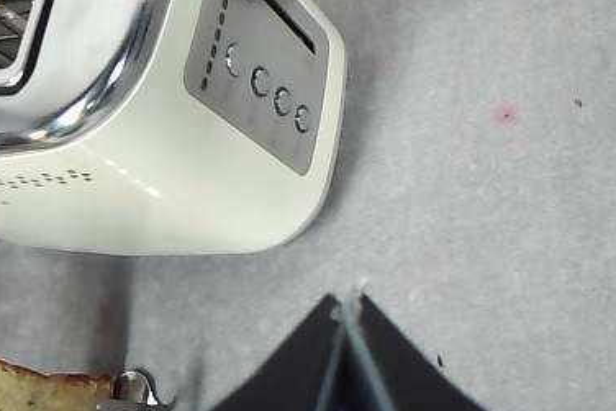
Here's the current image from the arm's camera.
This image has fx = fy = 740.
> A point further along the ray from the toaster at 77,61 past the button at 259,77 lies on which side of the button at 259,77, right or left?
Right.
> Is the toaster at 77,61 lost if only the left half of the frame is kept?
No.
